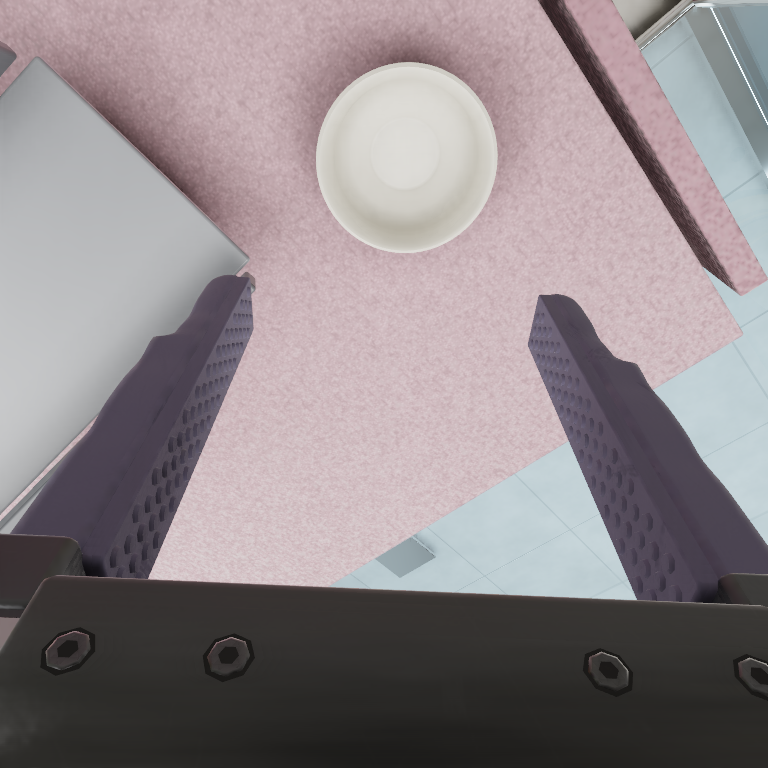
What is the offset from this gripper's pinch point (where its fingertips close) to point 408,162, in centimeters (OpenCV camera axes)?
(1.2, -11.3, 18.0)

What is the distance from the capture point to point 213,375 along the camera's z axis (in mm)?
128

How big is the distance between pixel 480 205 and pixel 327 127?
0.10 meters

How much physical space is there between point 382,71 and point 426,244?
9.4 centimetres

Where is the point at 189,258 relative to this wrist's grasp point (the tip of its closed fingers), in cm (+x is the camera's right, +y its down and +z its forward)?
(-11.4, -5.1, 16.3)

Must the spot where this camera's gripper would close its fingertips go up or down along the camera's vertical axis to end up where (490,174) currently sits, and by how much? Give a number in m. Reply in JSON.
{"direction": "up", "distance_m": 0.096}

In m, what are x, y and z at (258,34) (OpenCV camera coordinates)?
(-0.069, -0.193, 0.318)

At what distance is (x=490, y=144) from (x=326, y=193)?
9.4 centimetres

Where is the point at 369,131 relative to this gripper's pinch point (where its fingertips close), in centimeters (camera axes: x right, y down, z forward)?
(-1.1, -12.6, 16.9)

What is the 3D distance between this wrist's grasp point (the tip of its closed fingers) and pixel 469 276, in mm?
239

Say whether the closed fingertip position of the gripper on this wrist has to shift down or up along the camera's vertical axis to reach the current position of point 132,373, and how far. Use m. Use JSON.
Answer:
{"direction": "down", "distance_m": 0.019}

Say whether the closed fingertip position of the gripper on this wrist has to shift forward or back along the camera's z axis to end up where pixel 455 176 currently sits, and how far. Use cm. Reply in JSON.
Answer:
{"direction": "forward", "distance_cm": 17.9}

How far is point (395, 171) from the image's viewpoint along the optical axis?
0.35 metres

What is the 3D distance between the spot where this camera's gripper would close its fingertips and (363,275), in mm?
233

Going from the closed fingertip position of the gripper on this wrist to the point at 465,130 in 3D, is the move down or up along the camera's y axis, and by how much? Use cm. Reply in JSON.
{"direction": "up", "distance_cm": 12.4}

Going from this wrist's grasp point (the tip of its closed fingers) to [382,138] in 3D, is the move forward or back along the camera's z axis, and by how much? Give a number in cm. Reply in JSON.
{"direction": "forward", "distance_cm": 17.3}

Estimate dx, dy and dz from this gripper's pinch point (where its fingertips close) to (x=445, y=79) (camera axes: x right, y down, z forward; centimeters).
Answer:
(2.9, -13.5, 12.9)

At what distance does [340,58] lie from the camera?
0.32m

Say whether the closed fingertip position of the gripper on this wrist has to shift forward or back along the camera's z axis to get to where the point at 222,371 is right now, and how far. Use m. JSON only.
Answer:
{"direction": "back", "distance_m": 0.034}

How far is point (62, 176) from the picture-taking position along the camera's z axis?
30.3 centimetres
